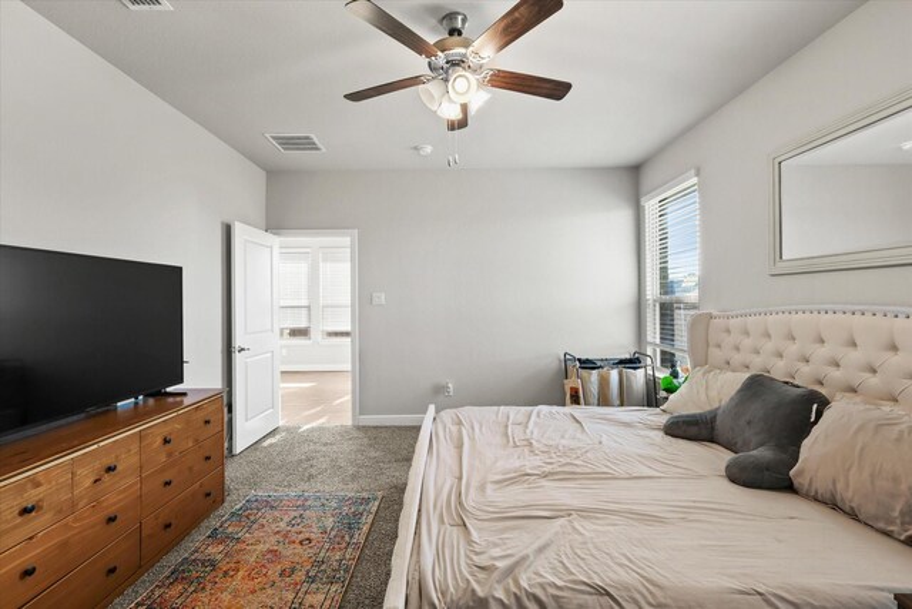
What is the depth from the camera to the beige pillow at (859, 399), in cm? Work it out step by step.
Edges: (831, 398), (895, 403)
Actual span across the view ≈ 28.3 cm
Span in the image = √((895 - 831)² + (403 - 398)²) = 64 px
Focal length ≈ 420 px
Depth = focal length × actual span / span in the image = 420 × 28.3 / 64 = 185.7 cm
